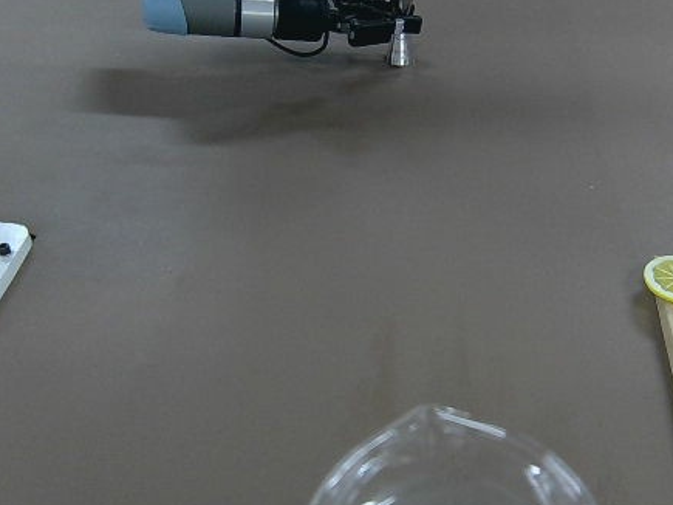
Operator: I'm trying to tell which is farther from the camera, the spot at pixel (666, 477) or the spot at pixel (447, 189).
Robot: The spot at pixel (447, 189)
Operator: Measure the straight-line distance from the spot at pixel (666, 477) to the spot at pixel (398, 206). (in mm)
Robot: 349 mm
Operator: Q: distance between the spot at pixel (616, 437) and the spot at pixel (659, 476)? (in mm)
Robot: 39 mm
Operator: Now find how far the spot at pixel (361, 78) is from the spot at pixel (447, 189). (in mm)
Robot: 242 mm
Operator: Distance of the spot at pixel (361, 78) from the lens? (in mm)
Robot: 902 mm
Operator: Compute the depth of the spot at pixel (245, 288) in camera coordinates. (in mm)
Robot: 646 mm
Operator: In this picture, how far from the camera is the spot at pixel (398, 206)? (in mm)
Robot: 721 mm
